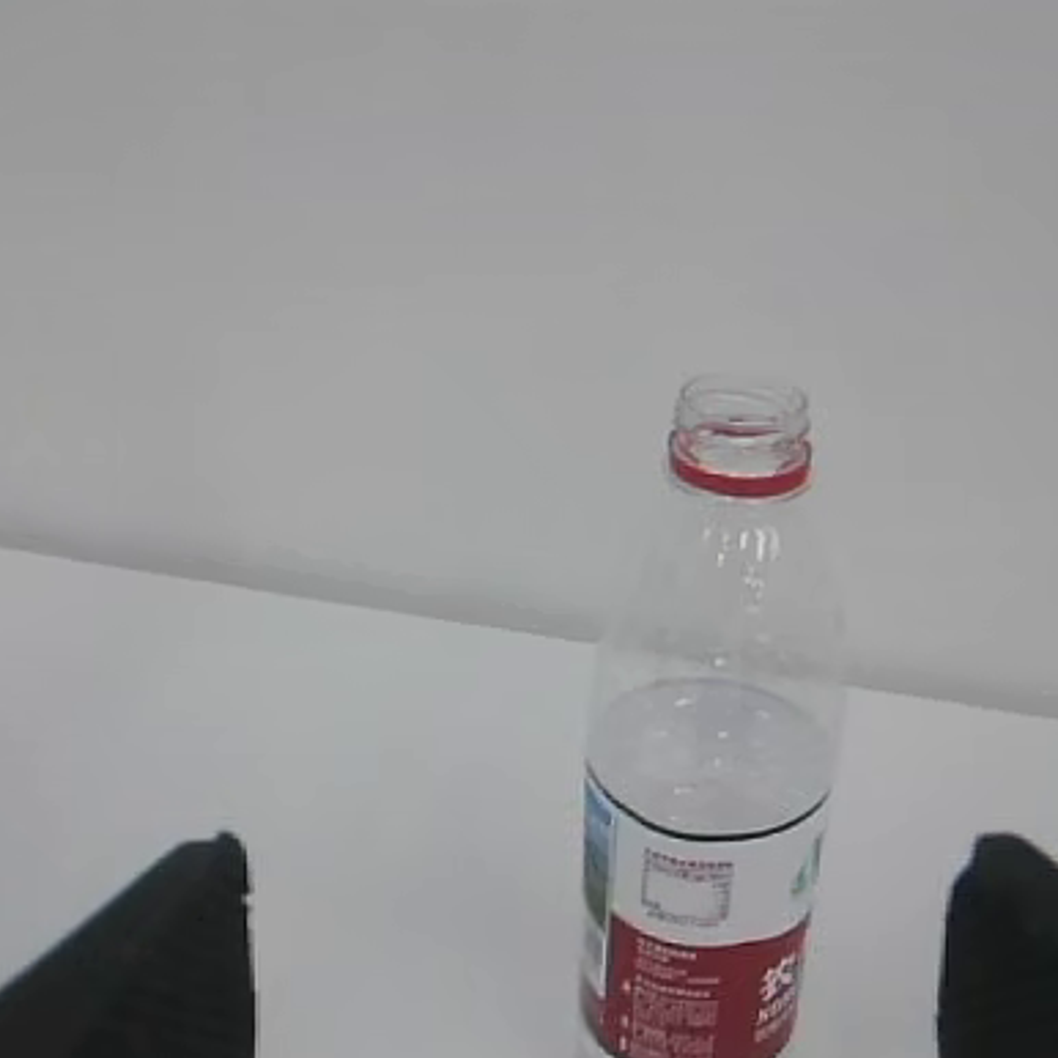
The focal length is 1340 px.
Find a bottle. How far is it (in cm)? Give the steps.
Position in the image: (716, 692)
Edge pixels: (588, 752), (828, 782)
Span in the image = sqrt((828 - 588)^2 + (782 - 752)^2) = 242 px
Real span ≈ 5.9 cm
Distance = focal length * real span / span in the image = 1340 * 5.9 / 242 = 32.7 cm
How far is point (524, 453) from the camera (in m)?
0.576
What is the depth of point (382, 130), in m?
0.512
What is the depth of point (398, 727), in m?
0.543
